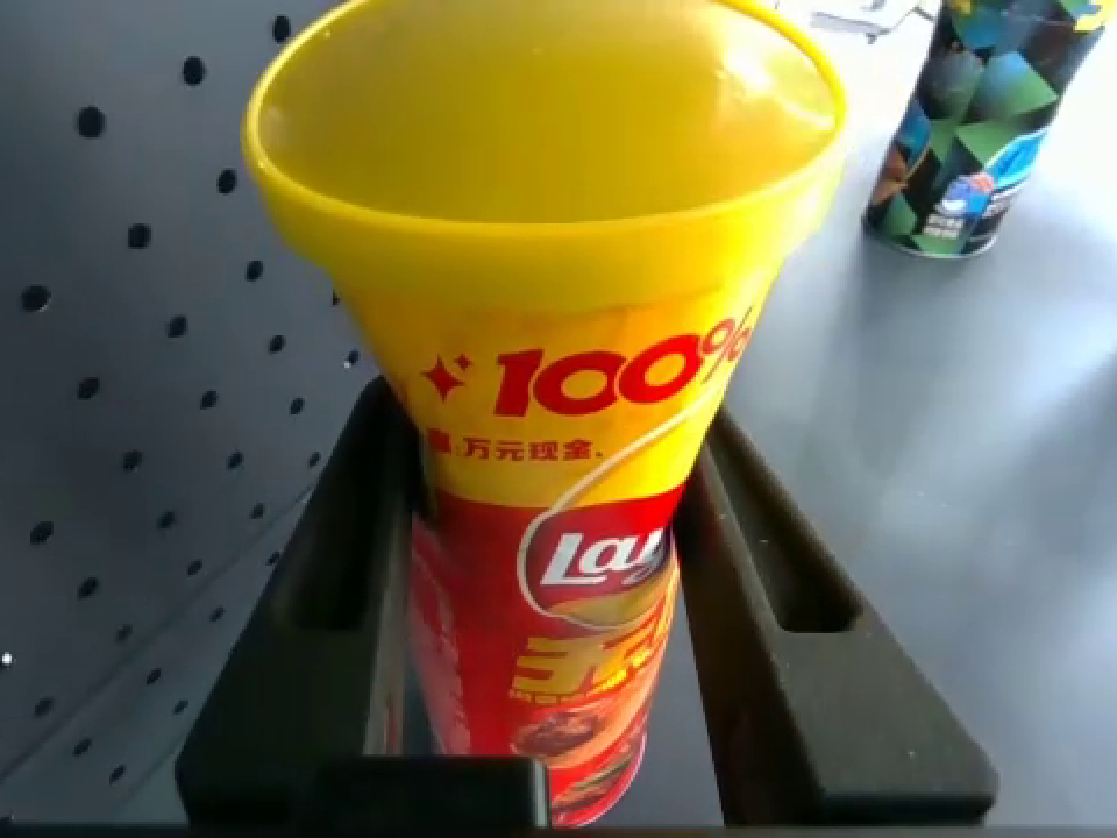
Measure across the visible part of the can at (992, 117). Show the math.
Actual span ≈ 6.1 cm
Edges: (918, 81), (1041, 142)
Span in the image = √((1041 − 918)² + (142 − 81)²) = 137 px
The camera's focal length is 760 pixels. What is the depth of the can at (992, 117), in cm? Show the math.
Distance = focal length × actual span ÷ span in the image = 760 × 6.1 ÷ 137 = 33.8 cm
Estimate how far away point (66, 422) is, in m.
0.180
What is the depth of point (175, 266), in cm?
19.0
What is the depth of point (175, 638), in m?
0.233
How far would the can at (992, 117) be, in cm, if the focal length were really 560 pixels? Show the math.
Distance = focal length × actual span ÷ span in the image = 560 × 6.1 ÷ 137 = 24.9 cm
